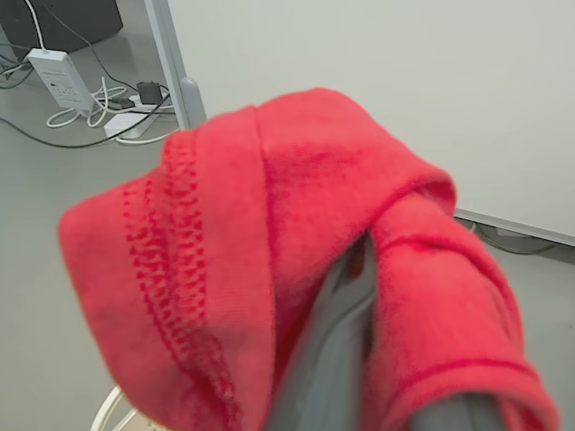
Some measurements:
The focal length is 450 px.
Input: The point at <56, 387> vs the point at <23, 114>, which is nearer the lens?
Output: point at <56, 387>
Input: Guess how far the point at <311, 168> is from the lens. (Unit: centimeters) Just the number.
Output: 8.8
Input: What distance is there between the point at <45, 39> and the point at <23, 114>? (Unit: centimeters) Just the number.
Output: 56.9
